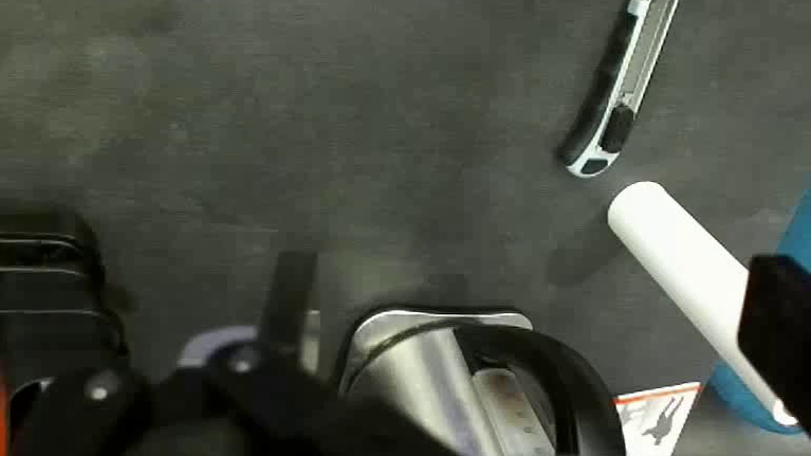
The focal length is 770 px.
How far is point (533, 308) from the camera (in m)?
0.664
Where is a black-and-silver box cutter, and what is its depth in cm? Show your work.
Pixel: (628, 77)
Edge pixels: (603, 57), (652, 79)
Size in the image = sqrt((652 - 603)**2 + (79 - 57)**2) = 54 px
Real size ~ 3.7 cm
Distance from the camera = focal length * real size / size in the image = 770 * 3.7 / 54 = 52.8 cm
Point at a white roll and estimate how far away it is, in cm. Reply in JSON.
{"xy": [690, 271], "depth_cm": 55.9}
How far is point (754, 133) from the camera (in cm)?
63.1
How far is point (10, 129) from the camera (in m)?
0.449
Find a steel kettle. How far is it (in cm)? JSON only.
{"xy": [426, 388], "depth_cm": 58.5}
